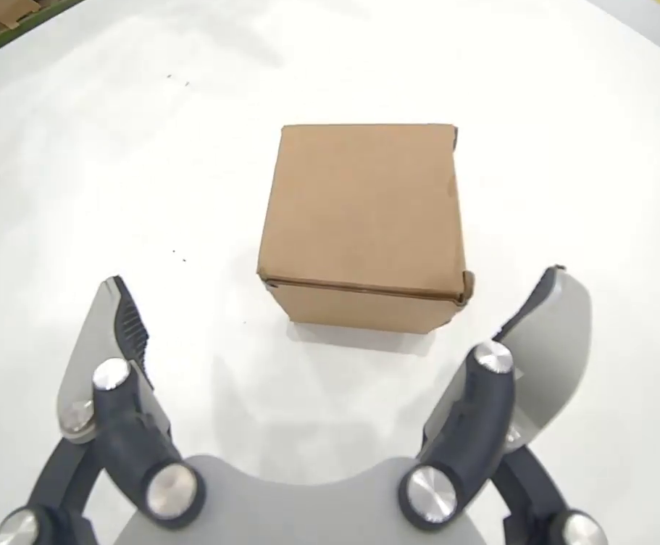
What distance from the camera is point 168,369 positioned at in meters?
0.21

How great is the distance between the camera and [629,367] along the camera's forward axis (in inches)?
7.52

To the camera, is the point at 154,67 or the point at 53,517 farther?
the point at 154,67

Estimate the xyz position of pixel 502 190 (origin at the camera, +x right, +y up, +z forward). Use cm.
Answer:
(11.7, 5.7, 23.3)

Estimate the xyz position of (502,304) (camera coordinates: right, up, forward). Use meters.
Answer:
(0.103, -0.019, 0.209)

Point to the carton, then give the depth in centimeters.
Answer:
[365,223], 14.3 centimeters

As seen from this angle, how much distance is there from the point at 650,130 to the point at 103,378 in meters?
0.36

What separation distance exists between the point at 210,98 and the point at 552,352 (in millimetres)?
304

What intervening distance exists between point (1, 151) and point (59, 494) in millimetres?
362

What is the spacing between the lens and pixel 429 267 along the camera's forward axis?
13.5cm

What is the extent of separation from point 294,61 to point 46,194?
9.35 inches

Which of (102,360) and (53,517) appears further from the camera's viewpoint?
(102,360)

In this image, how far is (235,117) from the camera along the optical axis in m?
0.27

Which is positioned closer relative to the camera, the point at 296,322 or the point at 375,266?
the point at 375,266

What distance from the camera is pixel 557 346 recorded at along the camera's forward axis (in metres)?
0.08

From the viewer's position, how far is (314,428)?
0.637 feet

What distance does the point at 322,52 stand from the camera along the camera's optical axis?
28.6 cm

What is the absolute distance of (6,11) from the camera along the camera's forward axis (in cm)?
57.5
